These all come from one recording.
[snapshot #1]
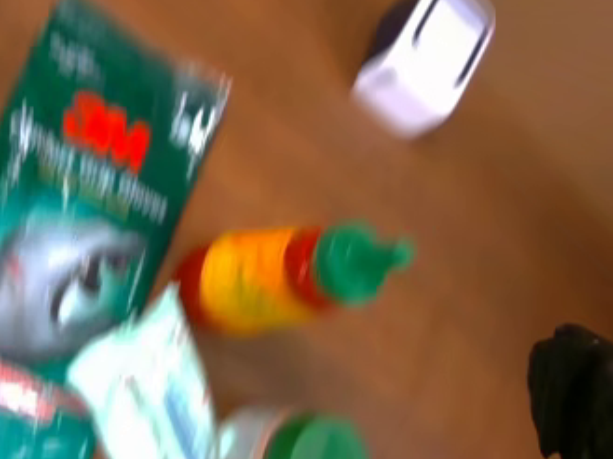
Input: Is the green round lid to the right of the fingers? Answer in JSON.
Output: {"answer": true}
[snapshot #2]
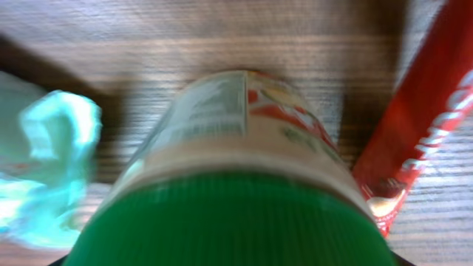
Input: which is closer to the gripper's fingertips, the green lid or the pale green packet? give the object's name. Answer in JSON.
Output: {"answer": "green lid"}
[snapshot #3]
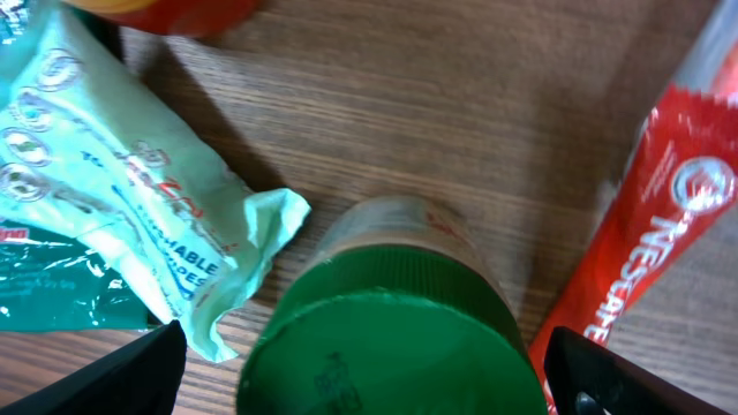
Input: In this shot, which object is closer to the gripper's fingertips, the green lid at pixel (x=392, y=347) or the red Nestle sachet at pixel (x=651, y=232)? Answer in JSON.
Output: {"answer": "green lid"}
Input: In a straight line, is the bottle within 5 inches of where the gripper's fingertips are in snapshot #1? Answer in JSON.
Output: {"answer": false}
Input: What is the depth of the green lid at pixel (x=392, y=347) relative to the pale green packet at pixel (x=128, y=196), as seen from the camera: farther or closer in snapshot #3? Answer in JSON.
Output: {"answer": "closer"}
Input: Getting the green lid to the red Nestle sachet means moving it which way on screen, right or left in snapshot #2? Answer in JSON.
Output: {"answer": "right"}
